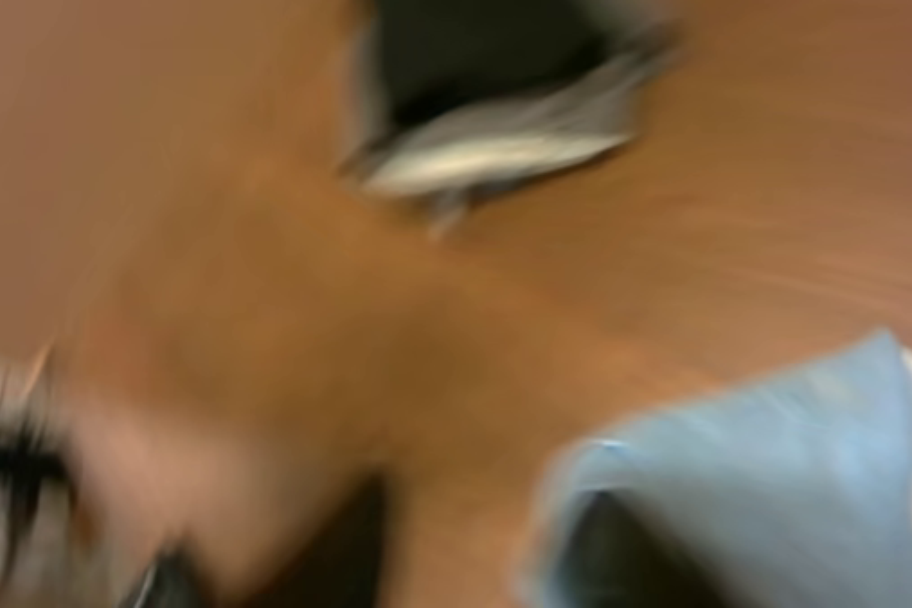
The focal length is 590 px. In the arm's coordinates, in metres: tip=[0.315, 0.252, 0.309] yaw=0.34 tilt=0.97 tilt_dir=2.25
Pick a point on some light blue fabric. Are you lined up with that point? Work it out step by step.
Light blue fabric: pixel (855, 481)
Spot straight below the gripper: (713, 552)
Offset right in the picture ≈ 0.083 m
Offset up in the picture ≈ 0.035 m
Picture right, in the arm's axes = (cos(yaw), sin(yaw)) = (cos(0.34), sin(0.34)) = (0.943, 0.333)
Picture up, in the arm's axes = (-sin(yaw), cos(yaw)) = (-0.333, 0.943)
Move = offset right × picture right + offset up × picture up = 0.083 × (0.943, 0.333) + 0.035 × (-0.333, 0.943) = (0.067, 0.061) m
New position = tip + move = (0.315, 0.252) + (0.067, 0.061) = (0.382, 0.313) m
Length of the move = √(0.067² + 0.061²) = 0.091 m
Lined up (within 0.02 m)? 0.091 ≥ 0.02, so no
